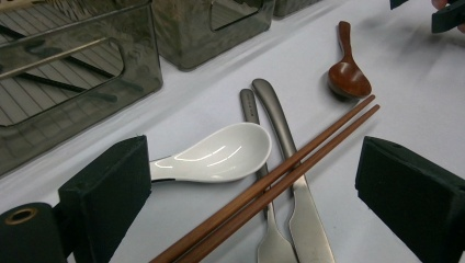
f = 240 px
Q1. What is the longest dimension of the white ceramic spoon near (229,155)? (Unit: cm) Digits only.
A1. 7.0

